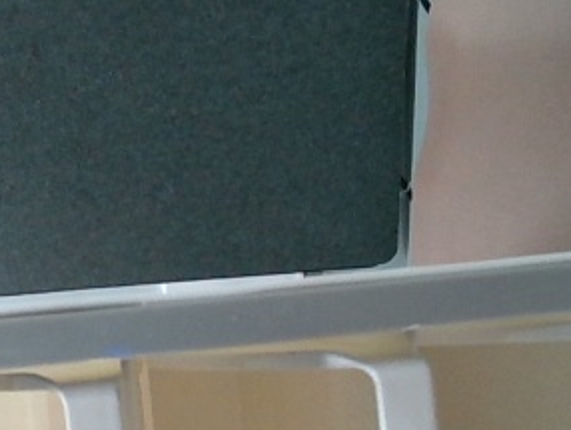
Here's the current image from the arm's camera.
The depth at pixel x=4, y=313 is 0.144 m.
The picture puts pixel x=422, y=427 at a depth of 0.168 m.
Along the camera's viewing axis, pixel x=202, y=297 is 0.151 m out.
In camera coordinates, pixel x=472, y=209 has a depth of 0.528 m.
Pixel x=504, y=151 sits 0.483 m from the camera.
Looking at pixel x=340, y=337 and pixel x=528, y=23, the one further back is pixel x=528, y=23.
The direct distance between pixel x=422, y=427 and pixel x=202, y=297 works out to 0.057 m.
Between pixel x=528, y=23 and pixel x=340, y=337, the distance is 0.340 m.
